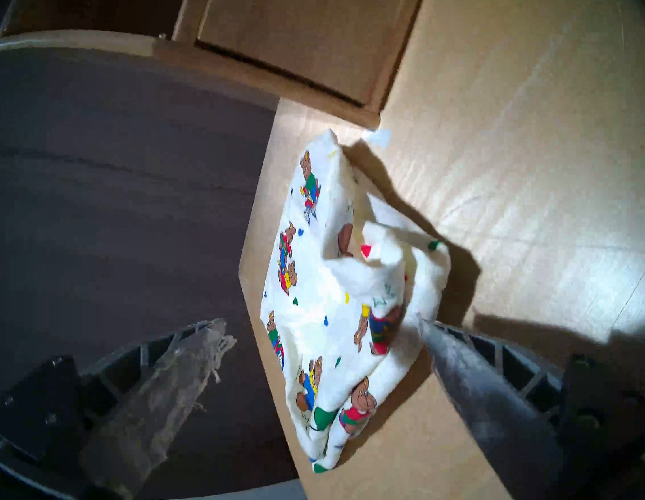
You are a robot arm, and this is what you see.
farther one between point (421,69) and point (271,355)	point (271,355)
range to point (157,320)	118 centimetres
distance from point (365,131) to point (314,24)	10 centimetres
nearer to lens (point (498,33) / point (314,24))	point (498,33)
